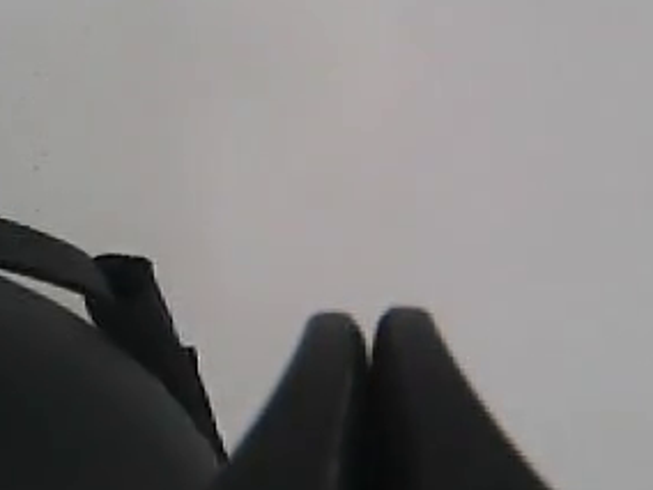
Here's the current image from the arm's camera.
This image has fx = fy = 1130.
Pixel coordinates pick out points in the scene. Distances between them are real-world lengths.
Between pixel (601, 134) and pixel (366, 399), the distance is 498 millimeters.
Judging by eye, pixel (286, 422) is 96 millimeters from the camera.
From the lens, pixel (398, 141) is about 605 millimeters away.
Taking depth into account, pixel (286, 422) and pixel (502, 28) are 499 millimeters apart.
